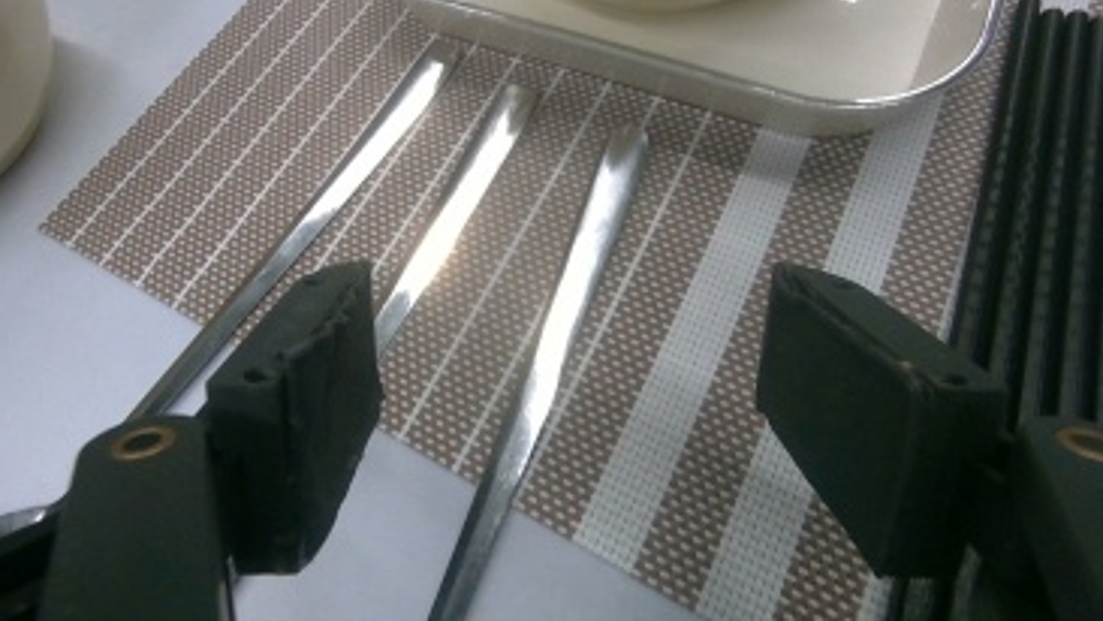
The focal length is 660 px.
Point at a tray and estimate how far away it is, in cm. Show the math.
Position in the image: (818, 55)
Edges: (417, 16), (996, 16)
Apparent size = 996 - 417 = 579 px
Actual size ~ 12.9 cm
Distance = focal length * actual size / apparent size = 660 * 12.9 / 579 = 14.7 cm
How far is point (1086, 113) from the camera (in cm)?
13.7
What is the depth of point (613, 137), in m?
0.15
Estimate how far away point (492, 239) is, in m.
0.15
